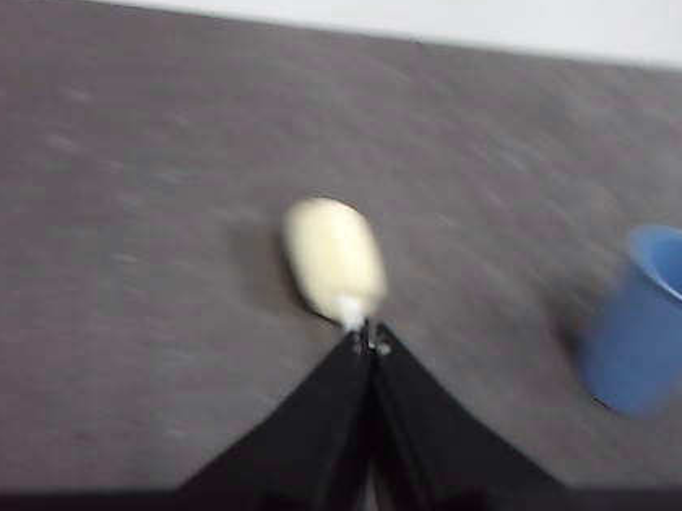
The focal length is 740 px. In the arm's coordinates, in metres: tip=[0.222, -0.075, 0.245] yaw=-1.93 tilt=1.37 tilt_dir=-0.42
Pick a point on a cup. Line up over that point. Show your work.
Cup: at (674, 318)
Going straight down, the gripper lands: below the picture
Gap right in the picture ≈ 0.221 m
Gap up in the picture ≈ 0.223 m
Picture right, in the arm's axes = (cos(yaw), sin(yaw)) = (cos(-1.93), sin(-1.93)) = (-0.352, -0.936)
Picture up, in the arm's axes = (-sin(yaw), cos(yaw)) = (0.936, -0.352)
Move = gap right * picture right + gap up * picture up = 0.221 * (-0.352, -0.936) + 0.223 * (0.936, -0.352) = (0.131, -0.285) m
Goal = tip + move = (0.222, -0.075) + (0.131, -0.285) = (0.353, -0.360) m
Length of the move = sqrt(0.131^2 + (-0.285)^2) = 0.314 m
Lined up already (within 0.02 m)? 0.314 >= 0.02, so no
